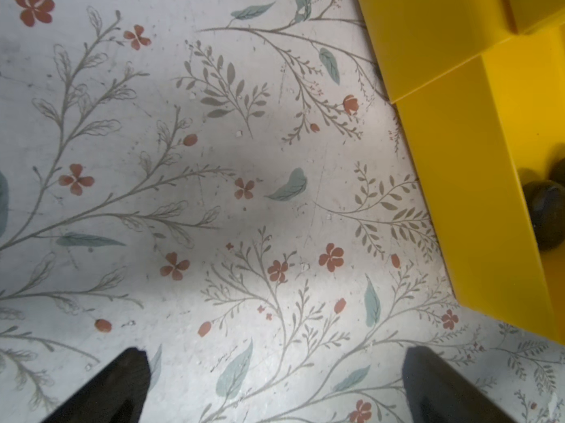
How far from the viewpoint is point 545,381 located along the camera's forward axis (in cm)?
23.0

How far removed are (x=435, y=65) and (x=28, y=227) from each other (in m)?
0.213

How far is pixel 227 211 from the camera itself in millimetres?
152

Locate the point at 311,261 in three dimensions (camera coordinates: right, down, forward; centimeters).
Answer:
(1.7, 2.8, 16.8)

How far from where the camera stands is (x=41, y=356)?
4.89 inches

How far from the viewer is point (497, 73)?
21.0 cm

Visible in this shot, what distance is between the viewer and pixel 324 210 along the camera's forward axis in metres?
0.171

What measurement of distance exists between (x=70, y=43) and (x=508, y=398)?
0.360 metres

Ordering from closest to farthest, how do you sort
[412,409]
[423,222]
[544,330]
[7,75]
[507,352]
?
[412,409] < [7,75] < [544,330] < [423,222] < [507,352]

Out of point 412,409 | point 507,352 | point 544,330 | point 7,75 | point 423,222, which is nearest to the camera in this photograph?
point 412,409

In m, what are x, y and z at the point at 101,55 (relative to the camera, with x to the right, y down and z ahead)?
(-0.092, -0.074, 0.133)

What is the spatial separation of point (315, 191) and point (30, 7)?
168 millimetres

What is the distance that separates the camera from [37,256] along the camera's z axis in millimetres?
124

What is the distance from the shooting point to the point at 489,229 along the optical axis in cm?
15.5

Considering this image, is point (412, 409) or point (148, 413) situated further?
point (148, 413)

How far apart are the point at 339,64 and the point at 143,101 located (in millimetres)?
120

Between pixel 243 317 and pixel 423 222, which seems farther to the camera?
pixel 423 222

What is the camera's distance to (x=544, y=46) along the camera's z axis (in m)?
0.227

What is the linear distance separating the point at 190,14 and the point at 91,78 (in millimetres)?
62

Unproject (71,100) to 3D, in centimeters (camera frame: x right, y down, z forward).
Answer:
(-10.3, -5.1, 12.9)

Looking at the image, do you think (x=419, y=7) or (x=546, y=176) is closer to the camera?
(x=419, y=7)

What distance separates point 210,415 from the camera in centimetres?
14.8

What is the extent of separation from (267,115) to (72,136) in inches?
3.96
